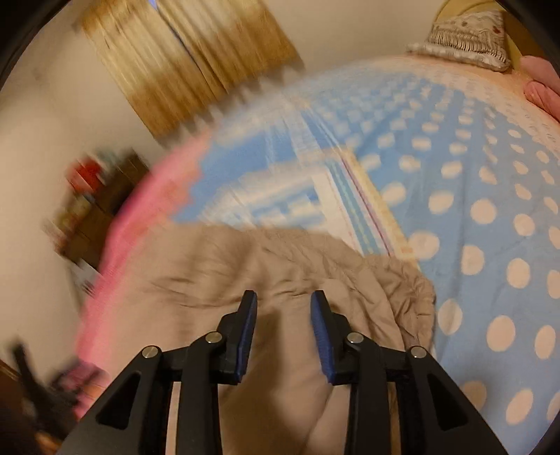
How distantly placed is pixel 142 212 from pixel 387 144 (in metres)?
0.755

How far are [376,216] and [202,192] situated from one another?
0.403 meters

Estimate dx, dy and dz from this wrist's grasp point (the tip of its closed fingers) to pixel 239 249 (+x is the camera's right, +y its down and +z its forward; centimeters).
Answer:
(-3.0, -3.0, 1.3)

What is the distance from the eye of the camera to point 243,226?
0.317 m

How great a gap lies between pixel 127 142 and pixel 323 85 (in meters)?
1.951

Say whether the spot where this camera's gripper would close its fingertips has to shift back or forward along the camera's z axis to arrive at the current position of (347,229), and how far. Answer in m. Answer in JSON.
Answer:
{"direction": "forward", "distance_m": 0.099}

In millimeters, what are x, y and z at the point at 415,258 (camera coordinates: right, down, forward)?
(117, 17, 165)

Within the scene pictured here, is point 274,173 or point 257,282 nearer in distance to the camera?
point 257,282

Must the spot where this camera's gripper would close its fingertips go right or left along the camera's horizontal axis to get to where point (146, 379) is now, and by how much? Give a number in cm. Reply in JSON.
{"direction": "left", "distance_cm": 4.3}

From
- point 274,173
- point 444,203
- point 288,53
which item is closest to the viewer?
point 444,203

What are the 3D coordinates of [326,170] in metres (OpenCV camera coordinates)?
(0.067, -0.104, 0.312)

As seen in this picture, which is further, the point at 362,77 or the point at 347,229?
the point at 362,77

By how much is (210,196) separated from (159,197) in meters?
0.356

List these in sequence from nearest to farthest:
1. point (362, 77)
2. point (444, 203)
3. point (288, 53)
point (444, 203)
point (362, 77)
point (288, 53)

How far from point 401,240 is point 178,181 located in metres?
0.693

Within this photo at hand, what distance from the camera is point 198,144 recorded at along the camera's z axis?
3.034 feet

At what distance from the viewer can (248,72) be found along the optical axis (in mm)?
1266

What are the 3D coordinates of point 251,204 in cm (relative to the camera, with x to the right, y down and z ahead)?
(-4.9, -5.7, 34.5)

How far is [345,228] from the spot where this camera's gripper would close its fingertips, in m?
0.131

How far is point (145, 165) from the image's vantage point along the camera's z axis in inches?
70.08

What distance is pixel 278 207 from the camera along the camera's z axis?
309mm

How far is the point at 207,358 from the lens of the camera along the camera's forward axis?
0.200ft

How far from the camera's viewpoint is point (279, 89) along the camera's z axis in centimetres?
141.9

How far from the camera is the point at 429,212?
0.185m

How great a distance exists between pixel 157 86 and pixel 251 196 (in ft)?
5.859

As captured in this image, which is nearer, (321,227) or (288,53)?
(321,227)

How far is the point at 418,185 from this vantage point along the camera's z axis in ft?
0.697
